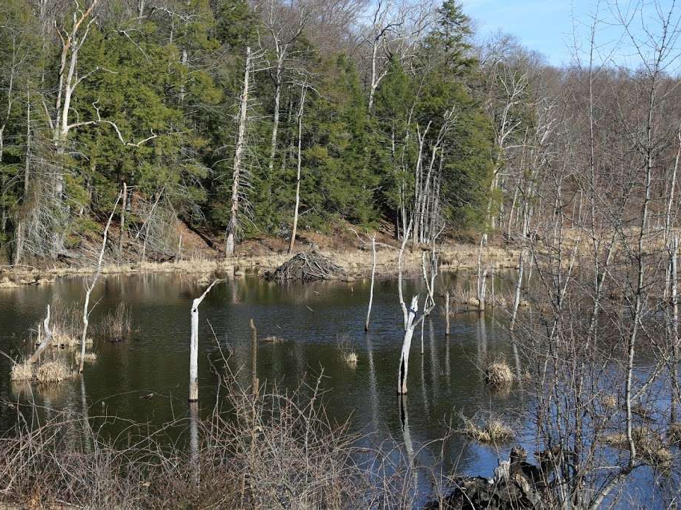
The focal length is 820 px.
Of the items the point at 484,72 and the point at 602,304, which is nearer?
the point at 602,304

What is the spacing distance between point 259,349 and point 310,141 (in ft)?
105

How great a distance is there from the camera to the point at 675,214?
346 inches

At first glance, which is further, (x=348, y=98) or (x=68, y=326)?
(x=348, y=98)

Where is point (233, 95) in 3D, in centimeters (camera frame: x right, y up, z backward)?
(-657, 984, -5038)

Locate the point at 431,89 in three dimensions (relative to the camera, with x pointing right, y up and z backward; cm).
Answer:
(590, 1069, -5278)

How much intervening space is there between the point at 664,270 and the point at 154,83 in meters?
40.0

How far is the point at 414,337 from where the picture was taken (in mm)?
23856

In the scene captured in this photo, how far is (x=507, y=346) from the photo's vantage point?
877 inches

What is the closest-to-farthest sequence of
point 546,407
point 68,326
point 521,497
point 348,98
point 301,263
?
point 546,407 < point 521,497 < point 68,326 < point 301,263 < point 348,98

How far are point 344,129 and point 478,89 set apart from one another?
36.6 feet

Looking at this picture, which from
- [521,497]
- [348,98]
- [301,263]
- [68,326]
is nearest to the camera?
[521,497]

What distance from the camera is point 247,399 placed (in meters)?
9.07

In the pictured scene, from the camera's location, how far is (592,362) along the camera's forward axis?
788 centimetres

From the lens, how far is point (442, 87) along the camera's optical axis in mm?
51955

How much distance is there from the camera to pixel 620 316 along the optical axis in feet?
27.5

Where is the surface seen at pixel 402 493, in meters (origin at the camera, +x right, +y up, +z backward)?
(0.63, -2.45, -8.34)

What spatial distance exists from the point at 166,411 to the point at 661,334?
439 inches

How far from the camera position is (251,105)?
48821 mm

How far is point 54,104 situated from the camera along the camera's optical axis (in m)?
43.3

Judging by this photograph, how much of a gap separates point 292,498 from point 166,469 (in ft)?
7.42

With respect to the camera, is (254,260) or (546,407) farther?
(254,260)

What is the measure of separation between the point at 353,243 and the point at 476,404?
3574 centimetres
